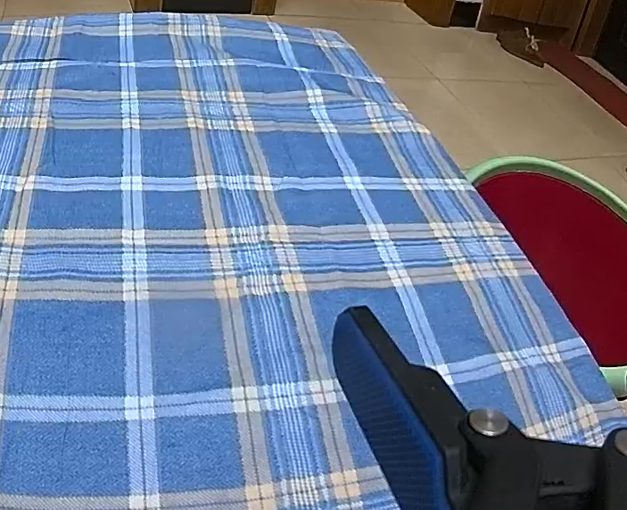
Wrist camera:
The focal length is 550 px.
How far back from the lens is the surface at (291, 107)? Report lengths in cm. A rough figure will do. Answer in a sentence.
In camera coordinates, the surface at (291, 107) has a depth of 43cm.
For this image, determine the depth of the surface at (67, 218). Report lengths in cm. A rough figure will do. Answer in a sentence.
The surface at (67, 218) appears at a camera distance of 29cm.
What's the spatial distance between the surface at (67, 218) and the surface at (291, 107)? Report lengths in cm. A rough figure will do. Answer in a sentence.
The distance of the surface at (67, 218) from the surface at (291, 107) is about 21cm.
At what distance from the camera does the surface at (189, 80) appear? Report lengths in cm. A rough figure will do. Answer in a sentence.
The surface at (189, 80) sits 42cm from the camera.
